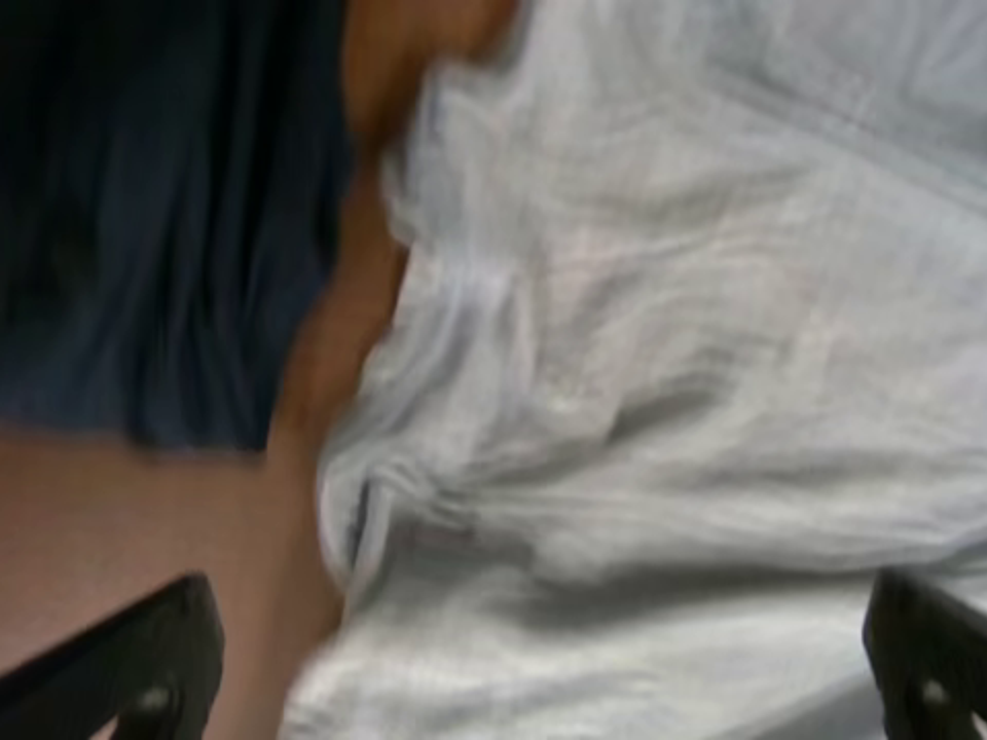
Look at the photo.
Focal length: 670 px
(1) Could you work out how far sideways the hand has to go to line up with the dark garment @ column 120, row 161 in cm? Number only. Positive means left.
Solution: 11
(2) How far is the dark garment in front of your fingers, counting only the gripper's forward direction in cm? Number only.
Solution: 11
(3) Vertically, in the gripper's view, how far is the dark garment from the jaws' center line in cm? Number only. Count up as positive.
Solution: 5
